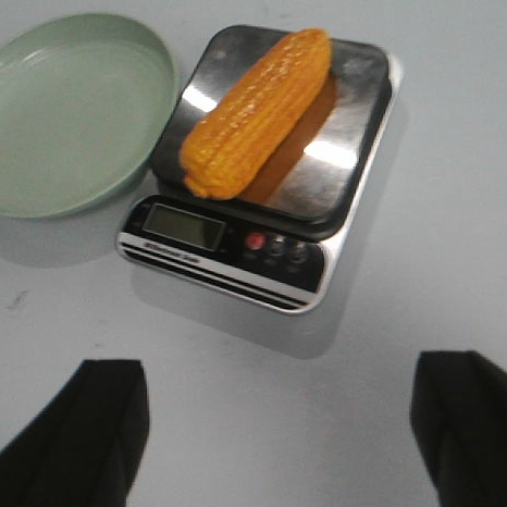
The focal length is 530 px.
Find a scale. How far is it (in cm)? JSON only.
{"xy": [264, 247], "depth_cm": 33.5}
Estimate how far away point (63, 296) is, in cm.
38.0
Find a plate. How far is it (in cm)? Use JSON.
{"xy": [57, 122], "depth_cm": 44.1}
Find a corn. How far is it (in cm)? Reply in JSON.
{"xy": [229, 146], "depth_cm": 31.0}
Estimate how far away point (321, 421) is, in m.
0.311
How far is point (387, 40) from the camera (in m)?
0.420
